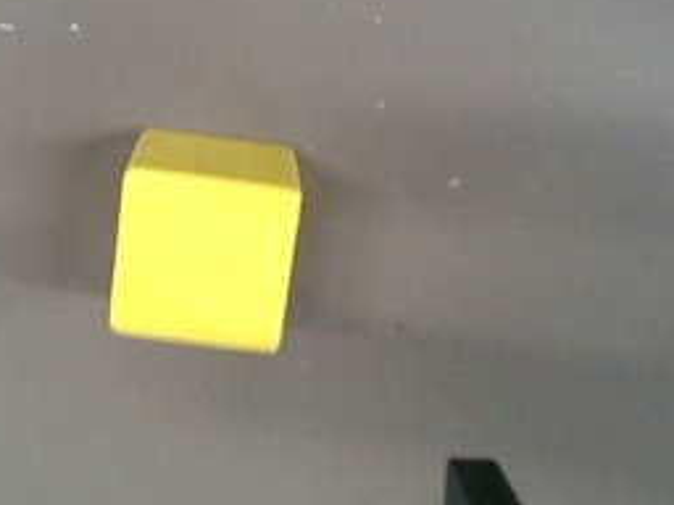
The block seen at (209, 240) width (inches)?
2.0 inches

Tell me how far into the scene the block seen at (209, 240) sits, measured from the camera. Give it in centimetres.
28.8 centimetres

